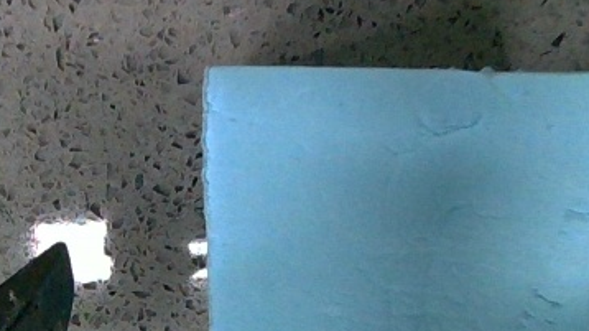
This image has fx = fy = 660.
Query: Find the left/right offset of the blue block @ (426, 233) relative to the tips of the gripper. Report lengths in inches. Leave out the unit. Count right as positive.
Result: +0.4
